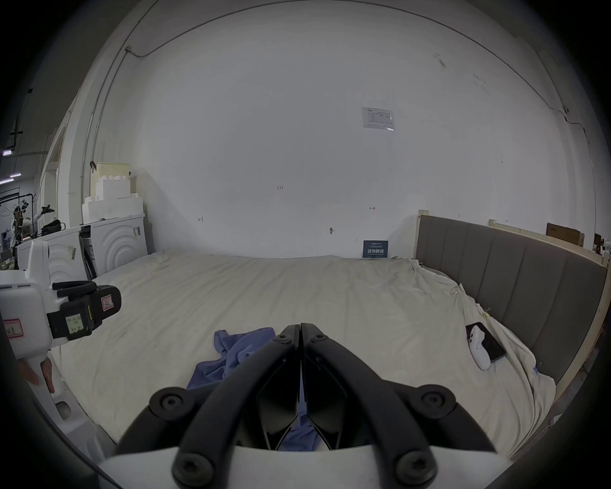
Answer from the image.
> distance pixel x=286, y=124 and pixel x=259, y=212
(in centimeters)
63 cm.
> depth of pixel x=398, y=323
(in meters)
0.48 m.
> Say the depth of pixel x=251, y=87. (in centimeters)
101 cm.
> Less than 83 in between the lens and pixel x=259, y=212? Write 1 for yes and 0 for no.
1
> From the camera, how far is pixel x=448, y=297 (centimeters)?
55 cm.
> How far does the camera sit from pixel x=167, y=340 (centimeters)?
37 cm.
